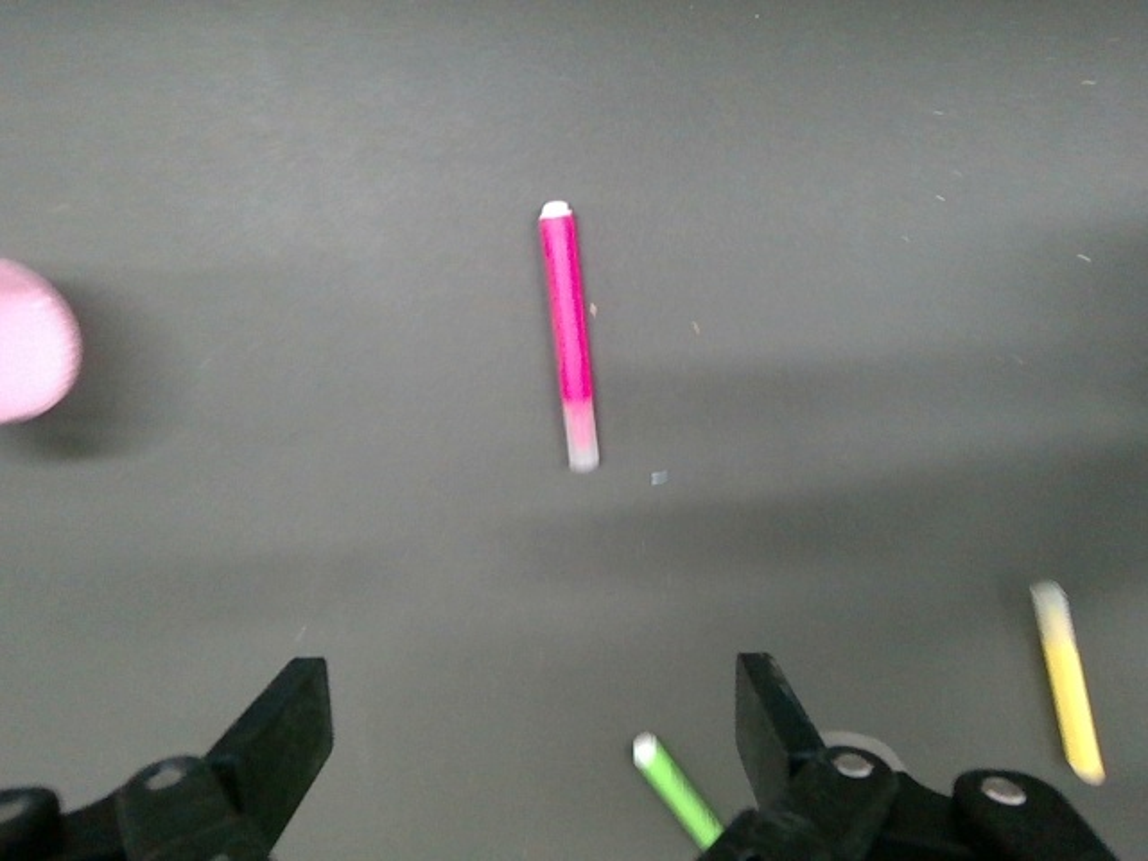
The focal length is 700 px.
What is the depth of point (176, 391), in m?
0.361
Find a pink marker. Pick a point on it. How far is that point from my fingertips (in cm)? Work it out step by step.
Where the fingertips would meet: at (535, 701), depth: about 16.4 cm
Pink marker: at (571, 332), depth: about 34.9 cm
Forward = object depth - fingertip depth = 34.9 - 16.4 = 18.5 cm
Right of the fingertips: about 0.6 cm
Down from the fingertips: about -11.5 cm
Distance = sqrt(forward^2 + right^2 + down^2) = sqrt(18.5^2 + 0.6^2 + (-11.5)^2) = 21.8 cm
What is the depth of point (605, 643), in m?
0.403
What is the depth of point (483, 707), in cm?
41.1
